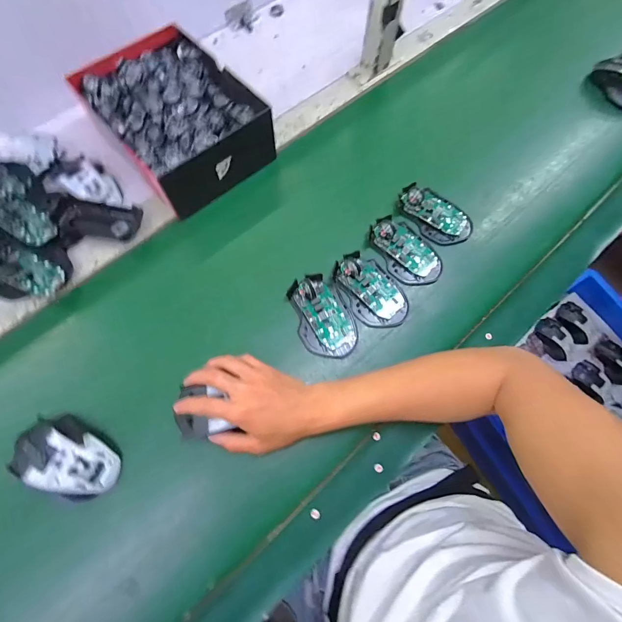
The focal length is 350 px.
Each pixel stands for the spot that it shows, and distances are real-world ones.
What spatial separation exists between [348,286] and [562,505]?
306mm

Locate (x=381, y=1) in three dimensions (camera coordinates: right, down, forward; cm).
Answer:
(10.6, -46.5, 51.9)

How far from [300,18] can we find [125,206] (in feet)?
1.67

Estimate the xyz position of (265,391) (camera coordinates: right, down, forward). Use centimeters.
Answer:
(-5.0, 8.7, 37.6)

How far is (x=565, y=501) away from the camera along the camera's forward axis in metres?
0.26

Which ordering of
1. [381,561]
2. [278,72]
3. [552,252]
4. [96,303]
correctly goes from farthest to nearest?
[278,72] > [552,252] > [96,303] > [381,561]

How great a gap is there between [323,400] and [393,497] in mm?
214

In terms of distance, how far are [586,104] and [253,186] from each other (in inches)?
24.87

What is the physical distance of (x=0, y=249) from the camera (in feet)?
1.50

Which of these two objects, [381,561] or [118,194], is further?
[118,194]

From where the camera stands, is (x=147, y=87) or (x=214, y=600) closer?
(x=214, y=600)

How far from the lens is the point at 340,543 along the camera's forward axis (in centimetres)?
47.2

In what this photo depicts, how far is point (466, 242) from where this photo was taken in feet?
1.65

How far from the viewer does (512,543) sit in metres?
0.34

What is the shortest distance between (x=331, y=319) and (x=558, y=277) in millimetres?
316

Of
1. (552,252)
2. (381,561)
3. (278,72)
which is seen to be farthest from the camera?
(278,72)

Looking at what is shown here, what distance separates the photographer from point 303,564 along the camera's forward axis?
36.6cm

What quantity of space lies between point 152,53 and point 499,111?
59.1cm

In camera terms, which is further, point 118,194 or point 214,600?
point 118,194

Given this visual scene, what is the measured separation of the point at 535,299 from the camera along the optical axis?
0.47 metres

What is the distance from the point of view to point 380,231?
0.49 m

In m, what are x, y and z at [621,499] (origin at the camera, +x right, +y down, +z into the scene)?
(0.211, 0.128, 0.235)

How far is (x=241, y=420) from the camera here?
36.2 cm
